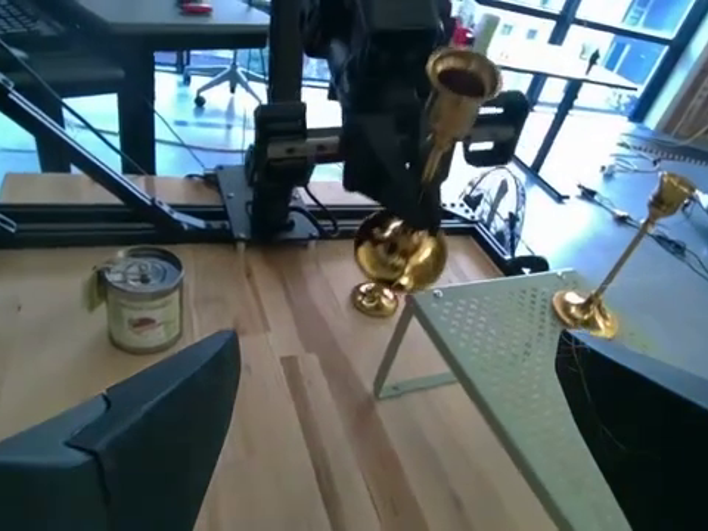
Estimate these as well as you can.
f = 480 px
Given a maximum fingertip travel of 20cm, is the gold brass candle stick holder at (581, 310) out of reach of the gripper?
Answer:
Yes.
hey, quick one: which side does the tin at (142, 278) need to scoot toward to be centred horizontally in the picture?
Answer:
Right.
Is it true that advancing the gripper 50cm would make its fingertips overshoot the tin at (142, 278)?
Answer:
Yes.
